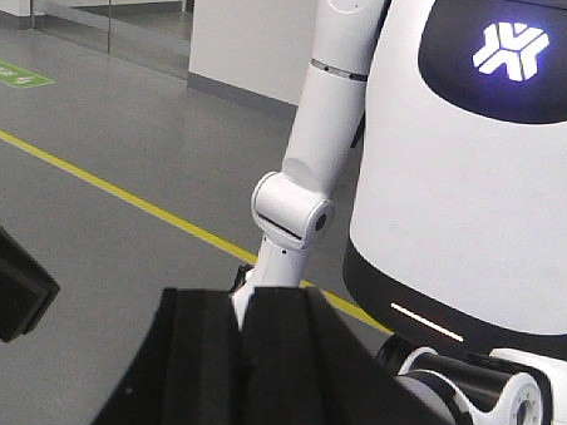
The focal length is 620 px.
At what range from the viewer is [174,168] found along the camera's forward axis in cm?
303.7

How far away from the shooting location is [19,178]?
269.8cm

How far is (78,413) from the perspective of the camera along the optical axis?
156.6 cm

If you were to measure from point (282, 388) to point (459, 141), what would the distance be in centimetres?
51.7

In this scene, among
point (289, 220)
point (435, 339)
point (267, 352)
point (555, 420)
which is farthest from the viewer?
point (289, 220)

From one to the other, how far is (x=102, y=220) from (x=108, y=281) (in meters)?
0.445

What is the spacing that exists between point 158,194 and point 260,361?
2.705 meters

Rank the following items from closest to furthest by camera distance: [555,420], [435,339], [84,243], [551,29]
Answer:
[555,420] → [551,29] → [435,339] → [84,243]

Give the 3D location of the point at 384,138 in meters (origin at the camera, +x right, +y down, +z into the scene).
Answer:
(0.102, -0.075, 0.632)

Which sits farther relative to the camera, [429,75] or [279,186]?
[279,186]

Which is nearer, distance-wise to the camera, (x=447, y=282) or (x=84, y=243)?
(x=447, y=282)

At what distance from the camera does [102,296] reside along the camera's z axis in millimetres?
2012

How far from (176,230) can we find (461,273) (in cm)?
195.1

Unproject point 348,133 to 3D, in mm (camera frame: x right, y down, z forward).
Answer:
(82, -100, 785)

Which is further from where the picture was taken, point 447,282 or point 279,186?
point 279,186

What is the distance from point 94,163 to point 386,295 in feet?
8.293

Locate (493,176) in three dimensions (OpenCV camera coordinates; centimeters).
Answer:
(18.5, -3.3, 56.6)

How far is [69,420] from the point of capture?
1.544 meters

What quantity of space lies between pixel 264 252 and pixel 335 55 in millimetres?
290

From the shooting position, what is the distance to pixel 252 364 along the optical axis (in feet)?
0.307

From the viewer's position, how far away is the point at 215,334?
0.098 m

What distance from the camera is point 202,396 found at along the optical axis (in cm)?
8.6

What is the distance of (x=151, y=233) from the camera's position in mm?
2420
